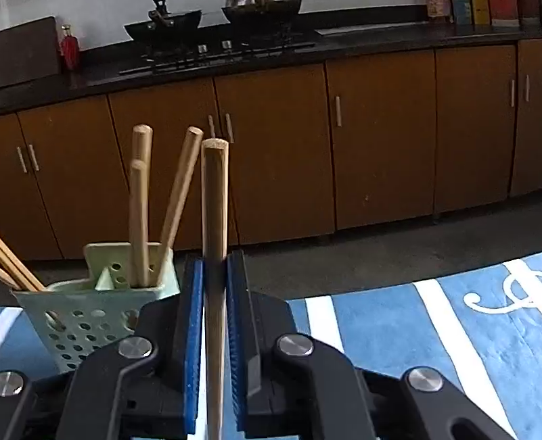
<question>Estimate the camera's range to the point at (111, 209). I need it in cm. Reply in plain English.</question>
<answer>155 cm.</answer>
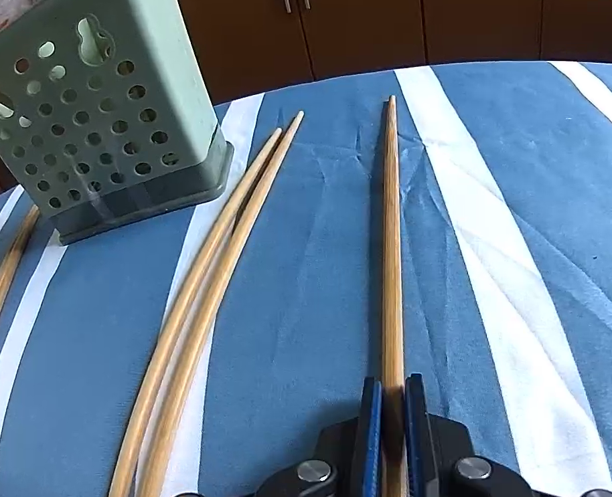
<question>Estimate the camera's range to the point at (441, 459). I need it in cm. Reply in plain English.</question>
<answer>7 cm.</answer>
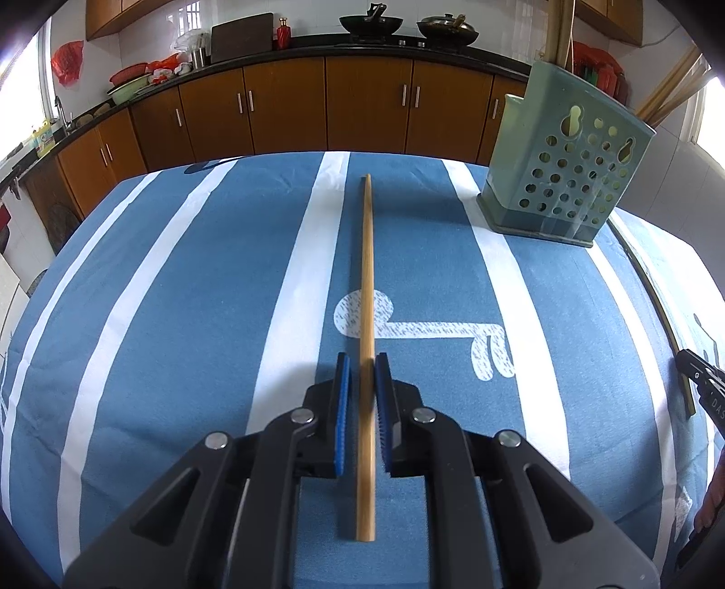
<question>Estimate the camera's range to the point at (408, 330). I need it in cm. Reply in plain English.</question>
<answer>15 cm.</answer>
